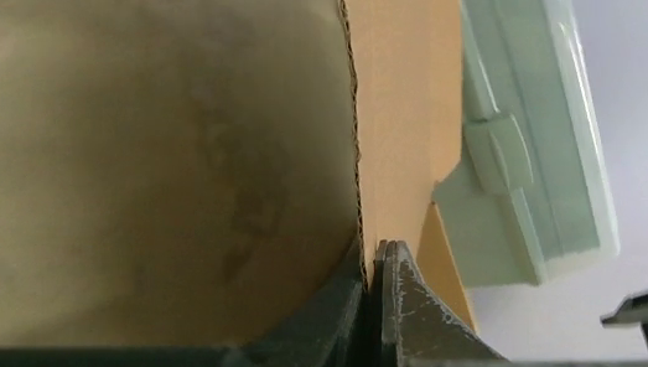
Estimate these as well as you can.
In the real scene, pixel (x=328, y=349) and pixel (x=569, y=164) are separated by twenty-one inches, point to point.
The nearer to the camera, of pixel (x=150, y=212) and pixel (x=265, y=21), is pixel (x=150, y=212).
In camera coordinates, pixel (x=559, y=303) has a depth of thirty inches.
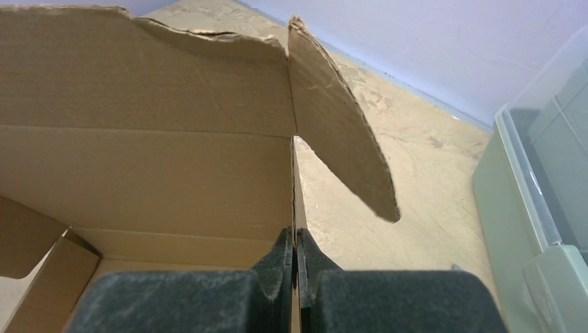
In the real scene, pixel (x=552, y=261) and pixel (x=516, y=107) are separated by seven inches, point to point.
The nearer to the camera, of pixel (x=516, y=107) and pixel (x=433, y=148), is pixel (x=516, y=107).
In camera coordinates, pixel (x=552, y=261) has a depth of eight inches.
